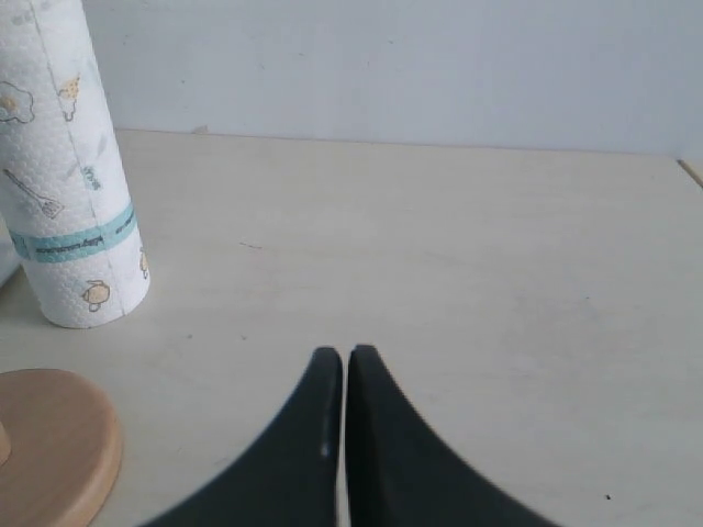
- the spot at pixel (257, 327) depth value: 41 centimetres
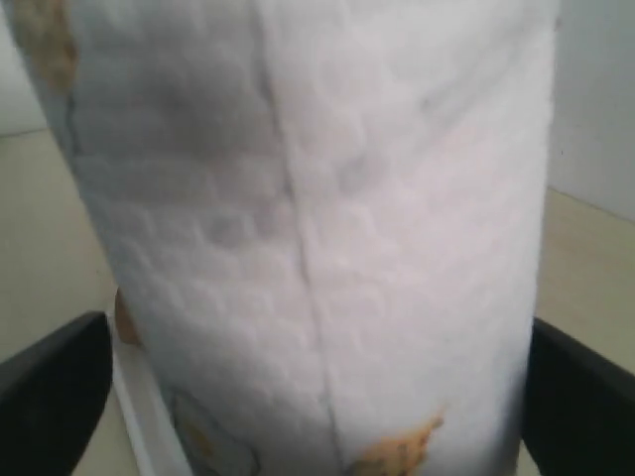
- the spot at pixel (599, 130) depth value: 55 centimetres
